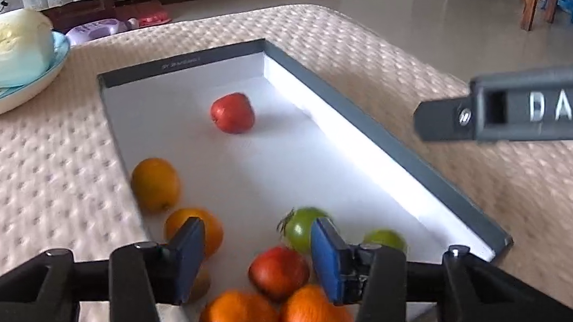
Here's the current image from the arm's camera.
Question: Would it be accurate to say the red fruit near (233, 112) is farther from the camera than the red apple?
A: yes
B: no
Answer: A: yes

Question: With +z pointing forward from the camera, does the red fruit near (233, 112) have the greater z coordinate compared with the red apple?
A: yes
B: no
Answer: A: yes

